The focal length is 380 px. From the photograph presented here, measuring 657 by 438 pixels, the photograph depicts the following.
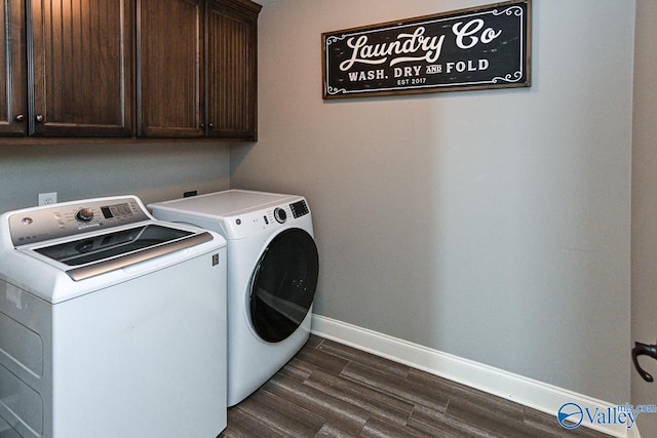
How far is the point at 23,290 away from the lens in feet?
3.81

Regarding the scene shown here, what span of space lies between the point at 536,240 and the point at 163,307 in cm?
168

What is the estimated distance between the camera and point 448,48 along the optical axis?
195 cm

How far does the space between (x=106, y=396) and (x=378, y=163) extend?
66.1 inches

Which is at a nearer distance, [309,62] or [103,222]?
[103,222]

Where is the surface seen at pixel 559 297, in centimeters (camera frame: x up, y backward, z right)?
(-38, -183, 110)

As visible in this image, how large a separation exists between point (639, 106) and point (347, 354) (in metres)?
1.89

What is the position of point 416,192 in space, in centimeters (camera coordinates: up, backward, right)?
(15, -214, 49)

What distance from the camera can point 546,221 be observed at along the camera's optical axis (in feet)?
5.98

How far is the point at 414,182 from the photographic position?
2139mm

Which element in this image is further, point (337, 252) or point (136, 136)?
point (337, 252)

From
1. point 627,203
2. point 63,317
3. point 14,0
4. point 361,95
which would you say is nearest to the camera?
point 63,317

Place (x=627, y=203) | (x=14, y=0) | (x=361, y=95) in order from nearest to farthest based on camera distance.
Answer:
(x=14, y=0)
(x=627, y=203)
(x=361, y=95)

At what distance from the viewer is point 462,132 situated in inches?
77.9

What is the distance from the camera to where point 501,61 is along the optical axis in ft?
6.00

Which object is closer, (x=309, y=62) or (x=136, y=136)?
(x=136, y=136)

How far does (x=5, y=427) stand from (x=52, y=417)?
430 millimetres

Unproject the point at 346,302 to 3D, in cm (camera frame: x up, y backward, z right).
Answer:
(-53, -247, 12)

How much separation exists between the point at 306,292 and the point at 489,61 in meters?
1.55

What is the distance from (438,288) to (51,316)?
175 cm

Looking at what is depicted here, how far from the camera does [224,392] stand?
5.57ft

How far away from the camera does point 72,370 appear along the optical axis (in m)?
1.10

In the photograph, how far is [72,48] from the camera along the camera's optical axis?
152 cm
